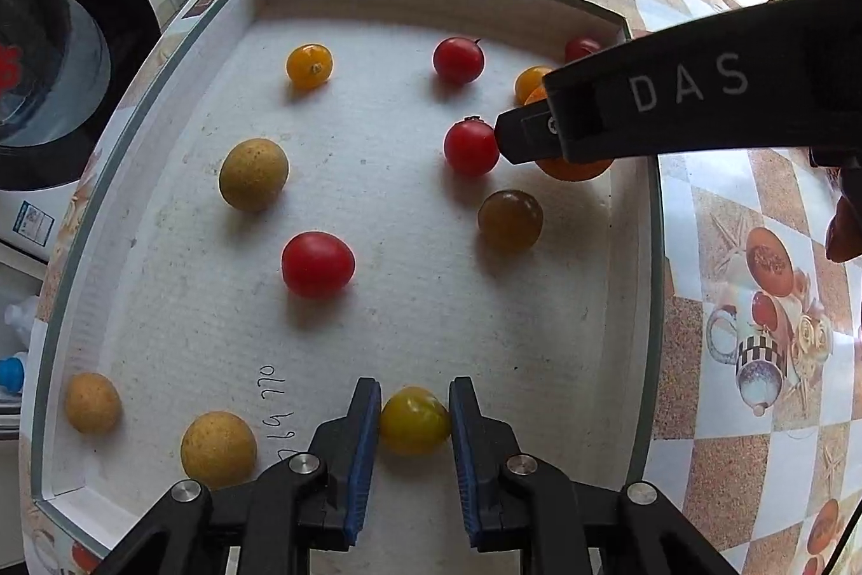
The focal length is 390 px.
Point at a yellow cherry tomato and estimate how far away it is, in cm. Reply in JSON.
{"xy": [414, 420], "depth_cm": 11.3}
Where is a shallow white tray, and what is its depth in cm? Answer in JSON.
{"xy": [174, 299], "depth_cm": 13.5}
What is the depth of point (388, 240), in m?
0.145
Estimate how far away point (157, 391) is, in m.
0.126
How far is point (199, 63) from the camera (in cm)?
14.8
